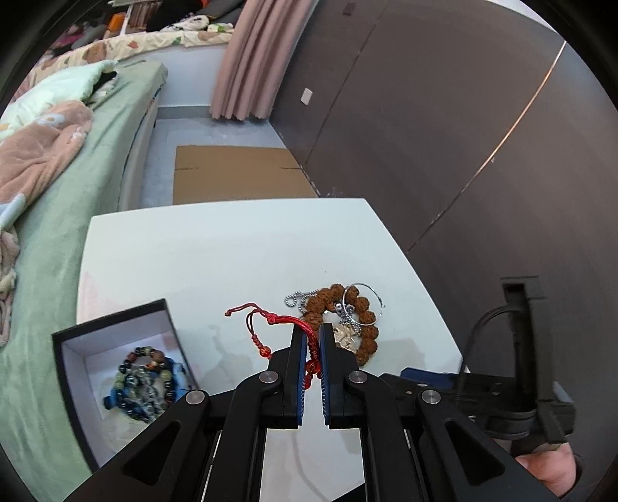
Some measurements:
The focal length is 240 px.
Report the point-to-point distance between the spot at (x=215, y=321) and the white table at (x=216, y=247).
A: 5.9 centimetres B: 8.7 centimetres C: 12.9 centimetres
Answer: B
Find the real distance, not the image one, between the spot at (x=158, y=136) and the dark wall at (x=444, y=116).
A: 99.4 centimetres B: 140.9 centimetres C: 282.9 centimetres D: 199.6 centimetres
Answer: B
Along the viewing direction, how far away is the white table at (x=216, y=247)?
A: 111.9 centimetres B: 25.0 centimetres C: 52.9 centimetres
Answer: B
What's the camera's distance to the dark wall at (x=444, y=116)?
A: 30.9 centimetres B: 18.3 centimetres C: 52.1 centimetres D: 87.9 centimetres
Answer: C
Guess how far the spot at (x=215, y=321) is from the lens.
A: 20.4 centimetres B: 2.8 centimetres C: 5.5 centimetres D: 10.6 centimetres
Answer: A
